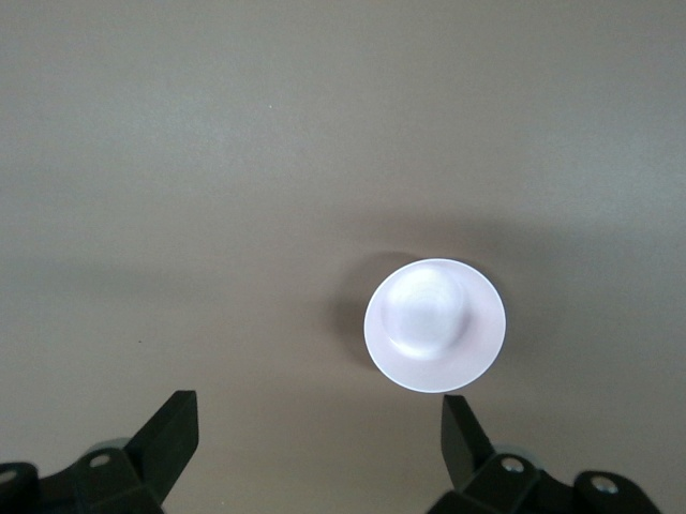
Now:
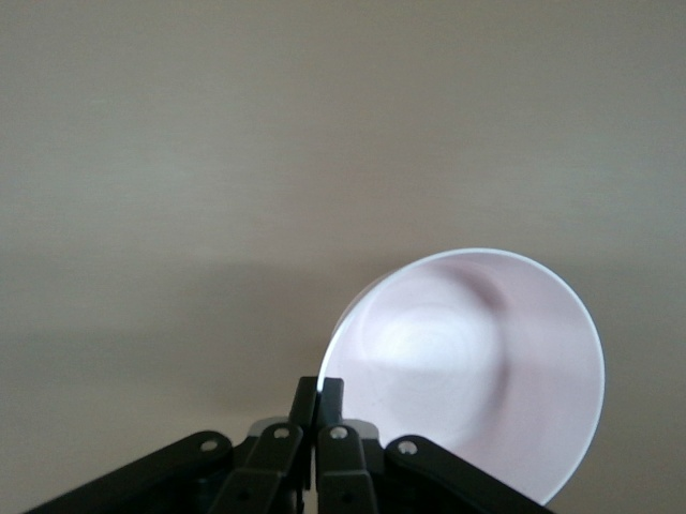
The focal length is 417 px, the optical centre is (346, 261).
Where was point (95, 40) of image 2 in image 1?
[270, 56]
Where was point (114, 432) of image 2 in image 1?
[259, 377]
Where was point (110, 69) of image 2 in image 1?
[280, 82]
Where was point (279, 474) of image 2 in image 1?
on the gripper
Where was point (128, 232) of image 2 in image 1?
[283, 221]
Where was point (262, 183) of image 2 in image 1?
[397, 187]
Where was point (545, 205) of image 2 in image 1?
[640, 222]
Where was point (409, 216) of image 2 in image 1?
[519, 224]
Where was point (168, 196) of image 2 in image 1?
[318, 193]
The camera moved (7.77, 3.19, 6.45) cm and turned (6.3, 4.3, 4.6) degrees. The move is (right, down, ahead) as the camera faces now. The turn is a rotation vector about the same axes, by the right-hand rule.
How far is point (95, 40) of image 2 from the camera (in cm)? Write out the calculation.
Match in image 1: (270, 56)
Lens distortion: small
Without the rotation = (270, 56) rotated by (-6.3, -4.3, -4.6) degrees = (227, 115)
Shift in x = 227 - 95 = 132 px
Pixels from centre = 227 - 346 = -119 px
Depth = (focal length * move right - pixels from centre * move ahead) / shift = (417 * 7.77 - (-119) * 6.45) / 132 = (3240.09 - (-767.55)) / 132 = 4007.64 / 132 = 30.4 cm
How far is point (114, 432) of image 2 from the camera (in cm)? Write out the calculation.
Match in image 1: (259, 377)
Lens distortion: small
Without the rotation = (259, 377) rotated by (-6.3, -4.3, -4.6) degrees = (234, 439)
Shift in x = 234 - 114 = 120 px
Pixels from centre = 234 - 346 = -112 px
Depth = (focal length * move right - pixels from centre * move ahead) / shift = (417 * 7.77 - (-112) * 6.45) / 120 = (3240.09 - (-722.4)) / 120 = 3962.49 / 120 = 33.0 cm
